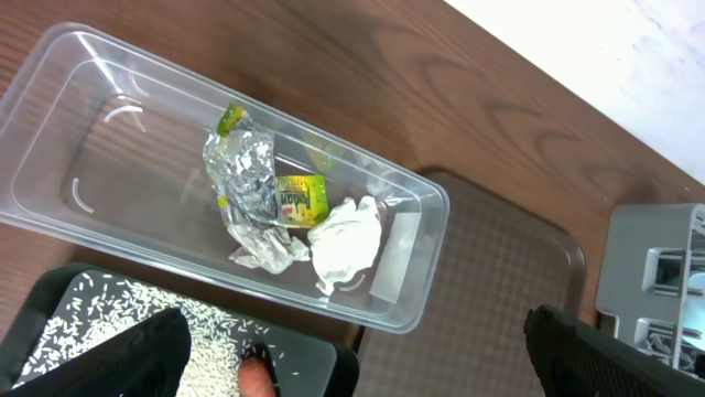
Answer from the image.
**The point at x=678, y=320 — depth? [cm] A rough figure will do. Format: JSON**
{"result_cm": 43}

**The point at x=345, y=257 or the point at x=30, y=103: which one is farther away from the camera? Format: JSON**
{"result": "point at x=345, y=257"}

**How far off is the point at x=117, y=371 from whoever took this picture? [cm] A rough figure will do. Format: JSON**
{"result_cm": 7}

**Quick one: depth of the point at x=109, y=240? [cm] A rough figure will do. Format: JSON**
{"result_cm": 24}

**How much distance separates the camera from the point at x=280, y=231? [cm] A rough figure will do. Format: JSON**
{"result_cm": 33}

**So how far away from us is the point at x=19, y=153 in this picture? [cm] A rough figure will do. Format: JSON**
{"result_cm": 23}

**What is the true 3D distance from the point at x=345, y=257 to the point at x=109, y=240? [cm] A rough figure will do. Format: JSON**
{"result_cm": 19}

